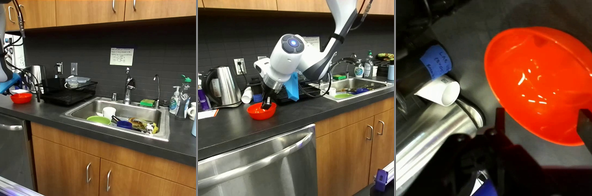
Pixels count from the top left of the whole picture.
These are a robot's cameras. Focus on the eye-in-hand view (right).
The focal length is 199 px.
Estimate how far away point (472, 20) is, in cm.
27.0
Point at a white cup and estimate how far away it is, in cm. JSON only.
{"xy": [440, 91], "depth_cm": 39.4}
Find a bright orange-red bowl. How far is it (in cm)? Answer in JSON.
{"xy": [536, 76], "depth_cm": 24.5}
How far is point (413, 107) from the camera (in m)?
0.577
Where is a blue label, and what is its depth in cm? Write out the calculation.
Pixel: (436, 61)
Opposite edges: (428, 48), (444, 74)
Apparent size = sqrt((444 - 428)**2 + (74 - 48)**2) = 31 px
True size ~ 5.3 cm
Depth = focal length * true size / apparent size = 199 * 5.3 / 31 = 34.0 cm
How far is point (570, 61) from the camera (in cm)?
20.4
